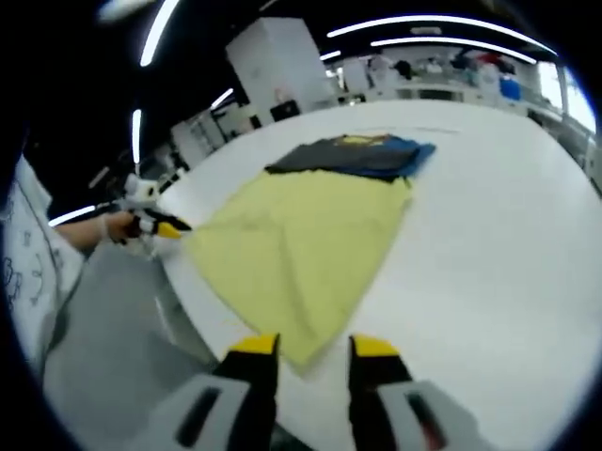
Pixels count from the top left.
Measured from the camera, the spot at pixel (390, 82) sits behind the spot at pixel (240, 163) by 37.4 in.
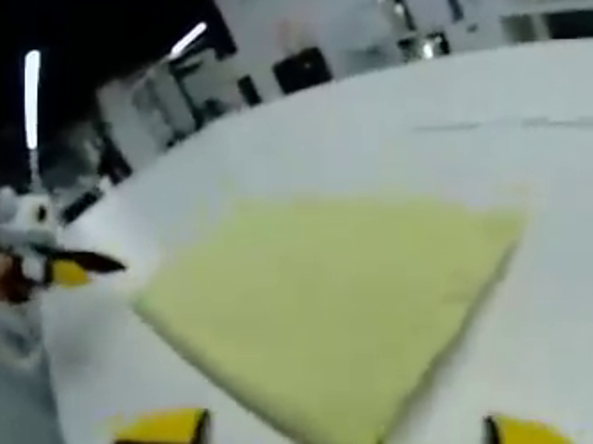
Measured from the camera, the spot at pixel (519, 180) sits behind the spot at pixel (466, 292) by 3.3 in.
